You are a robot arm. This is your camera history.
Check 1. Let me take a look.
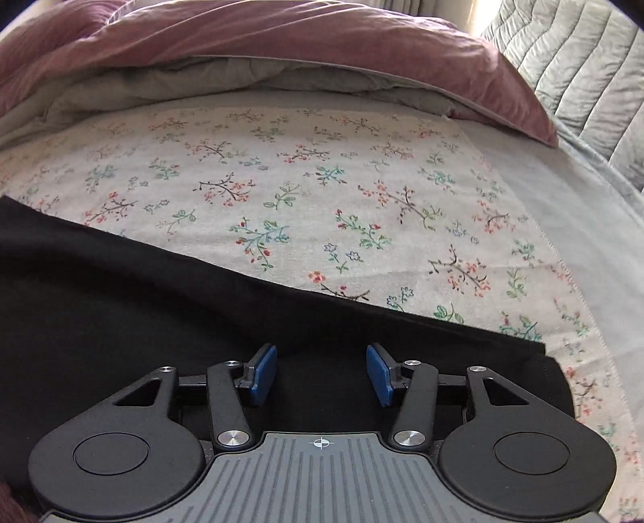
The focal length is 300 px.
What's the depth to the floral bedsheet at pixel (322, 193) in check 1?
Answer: 25.2 centimetres.
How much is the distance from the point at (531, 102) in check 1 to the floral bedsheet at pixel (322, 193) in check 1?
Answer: 61.1 centimetres.
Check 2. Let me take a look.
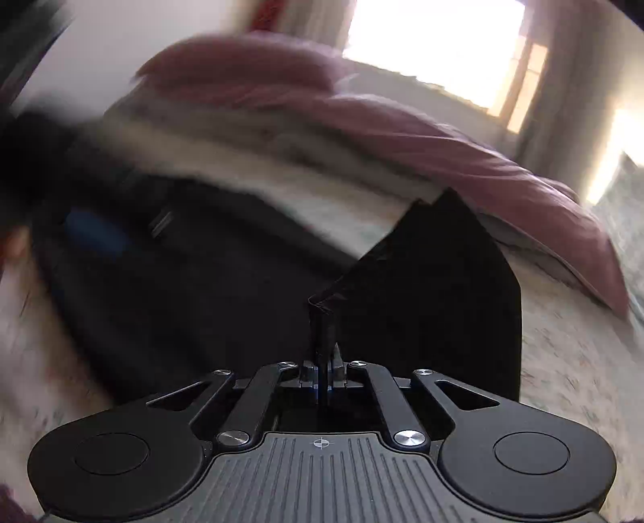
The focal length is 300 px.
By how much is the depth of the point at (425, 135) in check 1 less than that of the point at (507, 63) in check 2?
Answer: 119.2 centimetres.
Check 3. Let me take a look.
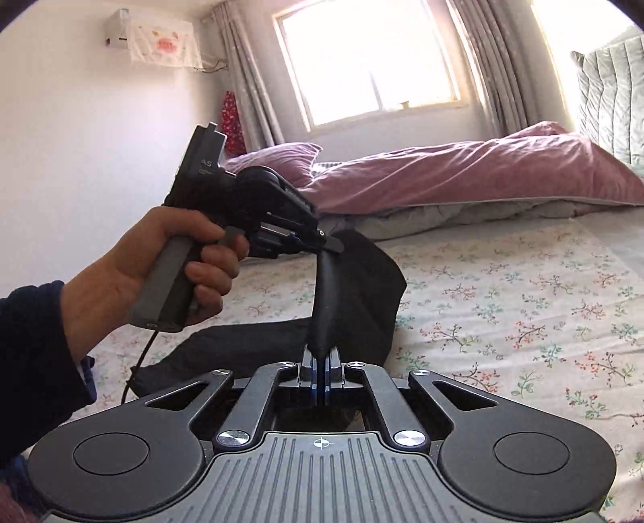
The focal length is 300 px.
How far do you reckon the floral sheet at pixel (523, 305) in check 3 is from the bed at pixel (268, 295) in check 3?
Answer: 47.4 centimetres.
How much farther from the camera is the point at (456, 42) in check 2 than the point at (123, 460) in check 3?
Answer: 160.8 centimetres.
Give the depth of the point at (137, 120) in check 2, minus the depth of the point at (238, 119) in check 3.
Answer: -151.7 centimetres.
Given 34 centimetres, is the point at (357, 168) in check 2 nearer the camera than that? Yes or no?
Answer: No.
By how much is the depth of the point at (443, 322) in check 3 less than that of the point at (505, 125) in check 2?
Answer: 138.8 centimetres.
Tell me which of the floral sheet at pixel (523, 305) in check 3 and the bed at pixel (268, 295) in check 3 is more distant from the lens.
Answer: The bed.
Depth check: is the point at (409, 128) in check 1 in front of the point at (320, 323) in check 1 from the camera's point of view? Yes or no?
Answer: No.
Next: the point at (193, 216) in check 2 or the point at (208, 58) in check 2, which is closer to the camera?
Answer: The point at (193, 216) in check 2.
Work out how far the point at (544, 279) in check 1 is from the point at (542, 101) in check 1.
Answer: 90.2 centimetres.
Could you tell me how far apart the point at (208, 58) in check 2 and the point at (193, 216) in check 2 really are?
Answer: 64.0 centimetres.
